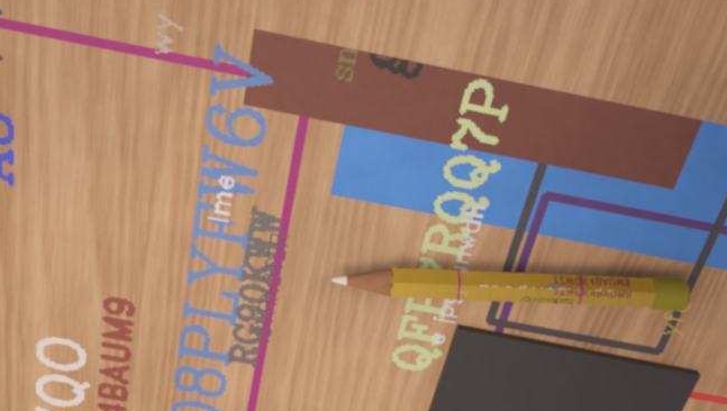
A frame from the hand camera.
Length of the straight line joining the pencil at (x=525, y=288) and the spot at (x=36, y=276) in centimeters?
Straight line: 13.8 cm.

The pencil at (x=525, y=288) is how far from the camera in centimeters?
I'd say 20.4 cm.

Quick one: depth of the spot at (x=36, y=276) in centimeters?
I'd estimate 21.3 cm.

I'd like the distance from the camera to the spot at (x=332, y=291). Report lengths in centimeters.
Its depth is about 21.5 cm.

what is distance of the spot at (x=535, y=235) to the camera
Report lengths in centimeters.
About 20.6 cm from the camera.

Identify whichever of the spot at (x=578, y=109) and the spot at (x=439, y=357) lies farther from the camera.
The spot at (x=439, y=357) is more distant.

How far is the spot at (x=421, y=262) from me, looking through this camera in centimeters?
I'd estimate 21.0 cm.

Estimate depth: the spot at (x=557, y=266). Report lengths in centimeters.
Looks like 21.1 cm.

